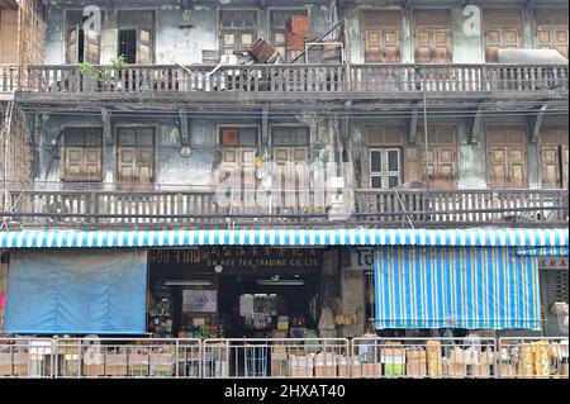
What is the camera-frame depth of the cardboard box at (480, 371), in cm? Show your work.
Edge pixels: (472, 370), (490, 370)
Actual span across the line of sight ≈ 35.3 cm
Span in pixels = 490 - 472 = 18 px
Focal length ≈ 850 px
Distance = focal length × actual span / span in pixels = 850 × 35.3 / 18 = 1666.9 cm
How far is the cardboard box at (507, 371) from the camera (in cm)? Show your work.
Edge pixels: (499, 370), (515, 371)
Actual span across the line of sight ≈ 32.2 cm
Span in pixels = √((515 - 499)² + (371 - 370)²) = 16 px
Distance = focal length × actual span / span in pixels = 850 × 32.2 / 16 = 1710.6 cm
